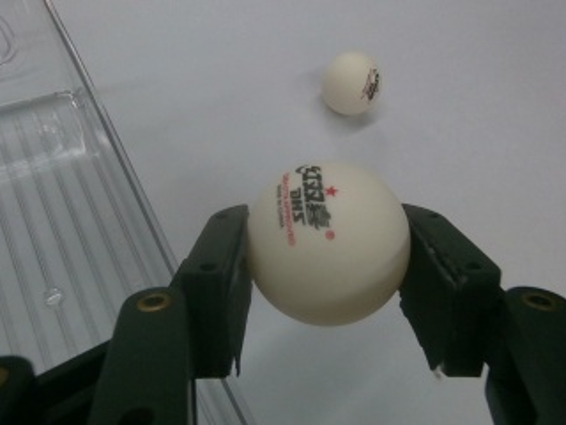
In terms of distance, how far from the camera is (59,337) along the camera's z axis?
174 millimetres

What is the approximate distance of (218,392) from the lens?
0.173m

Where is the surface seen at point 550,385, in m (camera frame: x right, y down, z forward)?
(0.035, 0.023, 0.050)

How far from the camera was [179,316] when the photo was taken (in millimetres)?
65

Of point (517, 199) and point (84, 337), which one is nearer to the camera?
point (84, 337)

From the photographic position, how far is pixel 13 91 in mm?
230

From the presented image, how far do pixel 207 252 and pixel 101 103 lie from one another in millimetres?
200

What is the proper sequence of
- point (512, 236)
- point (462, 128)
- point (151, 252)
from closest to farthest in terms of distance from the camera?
point (151, 252) → point (512, 236) → point (462, 128)

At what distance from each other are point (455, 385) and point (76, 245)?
0.670 ft

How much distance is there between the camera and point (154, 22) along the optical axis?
0.909 ft

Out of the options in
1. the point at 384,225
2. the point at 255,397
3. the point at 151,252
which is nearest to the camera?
the point at 384,225

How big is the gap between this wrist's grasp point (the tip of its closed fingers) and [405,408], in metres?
0.121

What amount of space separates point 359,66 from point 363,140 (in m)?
0.048

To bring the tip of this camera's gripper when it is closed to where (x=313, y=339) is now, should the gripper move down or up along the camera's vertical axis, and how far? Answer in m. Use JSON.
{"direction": "down", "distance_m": 0.056}

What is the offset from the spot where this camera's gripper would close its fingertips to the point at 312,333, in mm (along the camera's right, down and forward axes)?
(4, 53, 79)

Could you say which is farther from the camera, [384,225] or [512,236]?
[512,236]

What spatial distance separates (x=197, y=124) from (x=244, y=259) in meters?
0.175

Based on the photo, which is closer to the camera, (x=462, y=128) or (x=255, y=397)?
(x=255, y=397)

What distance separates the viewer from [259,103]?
0.850 ft

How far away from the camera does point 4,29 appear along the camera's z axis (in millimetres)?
248

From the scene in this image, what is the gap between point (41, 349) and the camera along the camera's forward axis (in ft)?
0.559

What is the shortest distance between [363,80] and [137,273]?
17.2 cm

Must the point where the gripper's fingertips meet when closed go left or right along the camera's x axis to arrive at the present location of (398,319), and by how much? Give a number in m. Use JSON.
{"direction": "right", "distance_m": 0.051}

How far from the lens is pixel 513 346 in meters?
0.061

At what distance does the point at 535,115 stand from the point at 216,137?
9.88 inches

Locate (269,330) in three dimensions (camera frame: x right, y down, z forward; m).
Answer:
(-0.006, 0.058, 0.190)

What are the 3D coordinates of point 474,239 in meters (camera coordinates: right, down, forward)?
(0.119, 0.017, 0.235)
